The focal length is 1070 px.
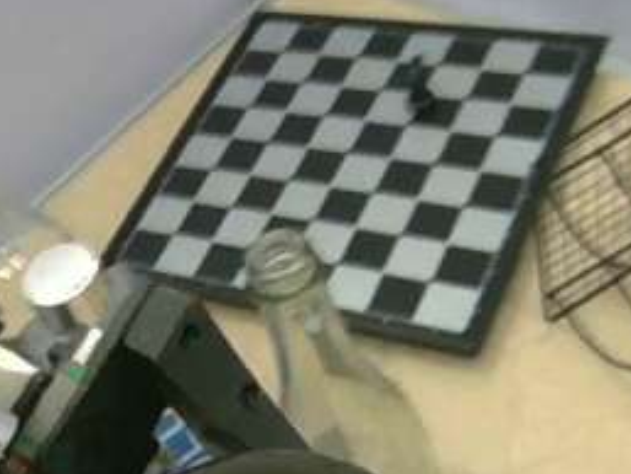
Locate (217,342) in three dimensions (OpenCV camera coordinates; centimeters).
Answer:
(-2.8, 3.0, 29.5)

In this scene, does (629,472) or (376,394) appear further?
(629,472)

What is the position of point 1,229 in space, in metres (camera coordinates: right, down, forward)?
(-0.202, -0.005, 0.672)

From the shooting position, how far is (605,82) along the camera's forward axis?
88.8cm

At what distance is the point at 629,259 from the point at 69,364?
563 millimetres

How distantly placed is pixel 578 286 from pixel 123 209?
38.3 cm

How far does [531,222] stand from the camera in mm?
788

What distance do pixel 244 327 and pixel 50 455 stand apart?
533 millimetres

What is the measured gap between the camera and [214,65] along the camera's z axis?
1023 millimetres

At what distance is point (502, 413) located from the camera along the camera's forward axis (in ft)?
2.318

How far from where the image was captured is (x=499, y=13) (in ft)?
3.236

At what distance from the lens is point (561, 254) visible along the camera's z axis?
784 mm

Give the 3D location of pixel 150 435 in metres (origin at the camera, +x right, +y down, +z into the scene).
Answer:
(-0.049, 0.059, 0.307)

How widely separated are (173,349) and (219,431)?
36mm

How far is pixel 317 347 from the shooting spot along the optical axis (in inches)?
18.27

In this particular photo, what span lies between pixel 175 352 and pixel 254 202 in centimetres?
57.9

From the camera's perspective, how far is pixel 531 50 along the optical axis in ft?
2.965

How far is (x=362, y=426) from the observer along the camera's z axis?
50.3 cm

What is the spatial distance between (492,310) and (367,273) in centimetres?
9.6
